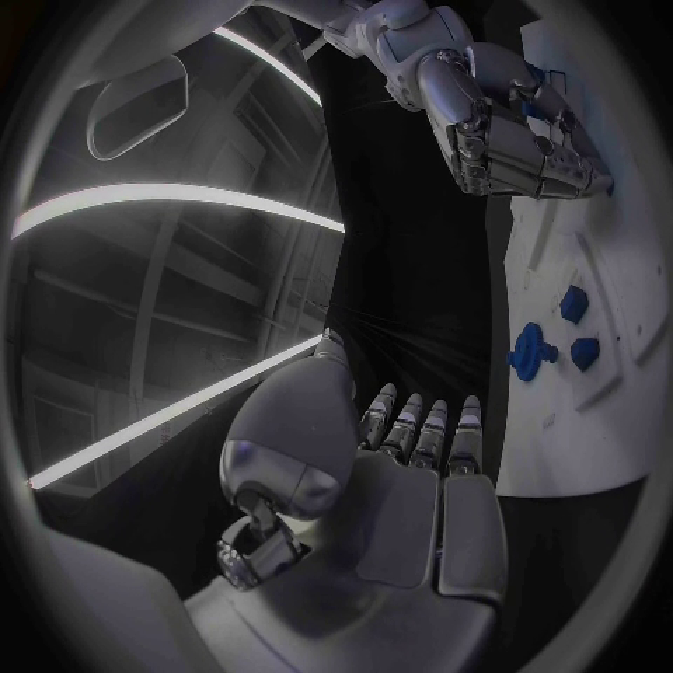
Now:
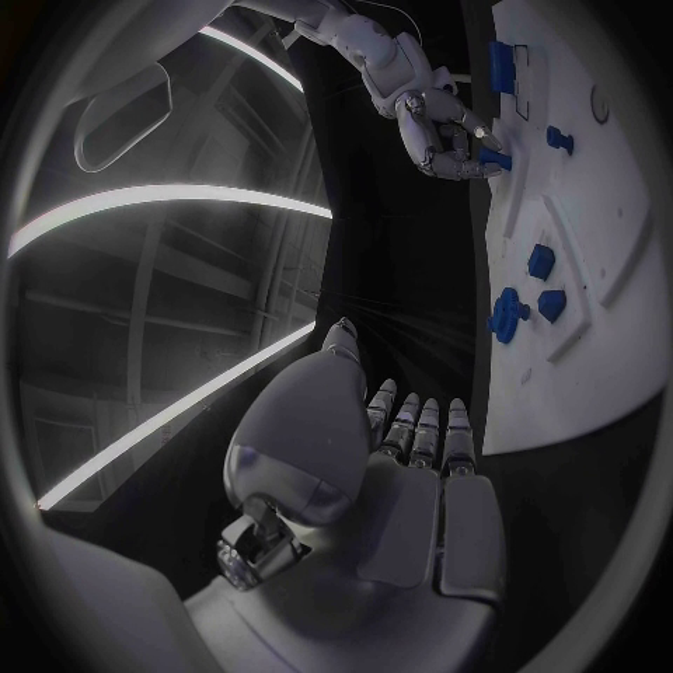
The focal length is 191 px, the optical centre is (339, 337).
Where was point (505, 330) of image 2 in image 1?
[527, 368]
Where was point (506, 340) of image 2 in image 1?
[528, 378]
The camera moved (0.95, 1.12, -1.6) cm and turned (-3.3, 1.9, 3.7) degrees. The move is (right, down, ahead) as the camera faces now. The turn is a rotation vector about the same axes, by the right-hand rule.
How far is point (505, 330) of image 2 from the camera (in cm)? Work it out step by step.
Match in image 1: (527, 368)
Lens distortion: too large to triangulate
Depth by eye ≈ 15.7 cm
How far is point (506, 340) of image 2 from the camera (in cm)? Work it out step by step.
Match in image 1: (528, 378)
Lens distortion: too large to triangulate
Depth by eye ≈ 15.8 cm
